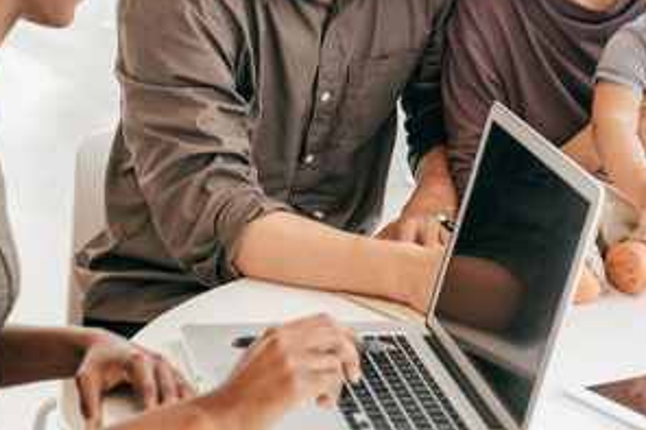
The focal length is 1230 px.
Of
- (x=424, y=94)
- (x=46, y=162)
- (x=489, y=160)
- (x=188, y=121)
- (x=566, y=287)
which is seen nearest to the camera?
(x=566, y=287)

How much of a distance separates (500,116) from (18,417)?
174 centimetres

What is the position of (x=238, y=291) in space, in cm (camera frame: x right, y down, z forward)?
(-10, 9, 152)

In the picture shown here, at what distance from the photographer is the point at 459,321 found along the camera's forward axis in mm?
1296

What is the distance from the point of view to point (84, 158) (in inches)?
78.5

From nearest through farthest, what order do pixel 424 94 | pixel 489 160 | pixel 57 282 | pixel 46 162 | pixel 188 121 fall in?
pixel 489 160 → pixel 188 121 → pixel 424 94 → pixel 57 282 → pixel 46 162

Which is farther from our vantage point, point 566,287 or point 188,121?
point 188,121

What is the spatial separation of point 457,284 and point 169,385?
1.07ft

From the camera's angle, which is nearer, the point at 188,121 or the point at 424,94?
the point at 188,121

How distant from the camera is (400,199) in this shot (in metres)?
4.47

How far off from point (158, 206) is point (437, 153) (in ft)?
1.68

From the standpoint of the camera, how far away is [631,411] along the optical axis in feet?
3.84

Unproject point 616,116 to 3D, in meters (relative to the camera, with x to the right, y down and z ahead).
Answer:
(0.39, -0.13, 1.66)

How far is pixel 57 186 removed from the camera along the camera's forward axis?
4.37 meters

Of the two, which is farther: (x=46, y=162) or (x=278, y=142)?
(x=46, y=162)

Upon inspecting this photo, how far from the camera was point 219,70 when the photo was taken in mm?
1705

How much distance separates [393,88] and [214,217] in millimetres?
482

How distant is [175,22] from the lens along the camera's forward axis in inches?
66.6

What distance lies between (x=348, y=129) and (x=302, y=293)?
0.48 meters

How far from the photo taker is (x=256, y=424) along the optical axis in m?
1.03

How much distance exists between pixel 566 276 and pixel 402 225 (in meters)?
0.62

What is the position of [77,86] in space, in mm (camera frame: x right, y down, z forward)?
(-1120, -587, 5556)

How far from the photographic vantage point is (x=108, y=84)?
5529mm
